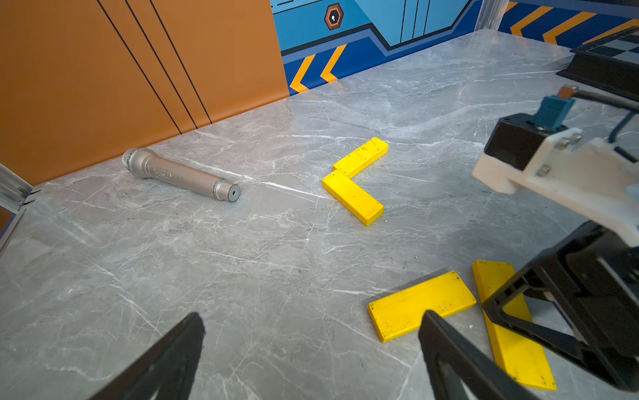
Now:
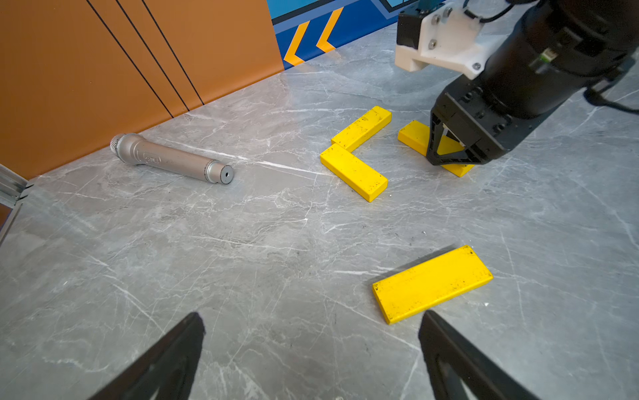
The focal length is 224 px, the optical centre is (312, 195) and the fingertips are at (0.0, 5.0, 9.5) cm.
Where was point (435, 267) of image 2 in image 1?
[425, 290]
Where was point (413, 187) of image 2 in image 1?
[407, 214]
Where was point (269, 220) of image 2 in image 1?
[273, 238]
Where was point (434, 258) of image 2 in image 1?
[424, 282]
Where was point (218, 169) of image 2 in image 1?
[226, 188]
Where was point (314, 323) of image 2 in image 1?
[313, 338]
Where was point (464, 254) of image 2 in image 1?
[451, 279]
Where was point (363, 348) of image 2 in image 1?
[358, 364]
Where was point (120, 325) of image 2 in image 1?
[125, 334]
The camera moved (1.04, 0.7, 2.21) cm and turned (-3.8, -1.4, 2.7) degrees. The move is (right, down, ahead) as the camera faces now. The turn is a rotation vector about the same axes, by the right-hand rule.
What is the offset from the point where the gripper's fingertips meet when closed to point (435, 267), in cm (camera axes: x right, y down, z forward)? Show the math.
In image 1: (425, 290)
Lens distortion: small
Corrected for the turn = (425, 290) rotated by (3.8, 1.4, -2.7) degrees = (433, 269)
Disparity in x = 433 − 435 = -2 px, too small to triangulate
Estimated depth ≈ 19.0 cm
Right of the camera ≈ 10.4 cm
Down from the camera ≈ 5.7 cm
Offset = (right, down, depth) − fingertips = (10.4, 5.7, 19.0) − (0.0, 5.0, 9.5) = (10.4, 0.7, 9.5) cm
If I closed now, would that point be between the fingertips? no
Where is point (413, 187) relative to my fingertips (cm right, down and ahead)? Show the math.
In image 1: (407, 214)
Lens distortion: small
Corrected for the turn = (407, 214) rotated by (3.8, 1.4, -2.7) degrees = (414, 195)
Disparity in y = 195 − 187 = 8 px, too small to triangulate
Estimated depth ≈ 25.6 cm
Right of the camera = (x − centre x) × depth / focal length = (413 − 312) × 25.6 / 224 = 11.5 cm
Down from the camera = (y − centre y) × depth / focal length = (187 − 195) × 25.6 / 224 = -0.9 cm
Offset = (right, down, depth) − fingertips = (11.5, -0.9, 25.6) − (0.0, 5.0, 9.5) = (11.5, -5.9, 16.1) cm
If I closed now, would that point be between the fingertips? no
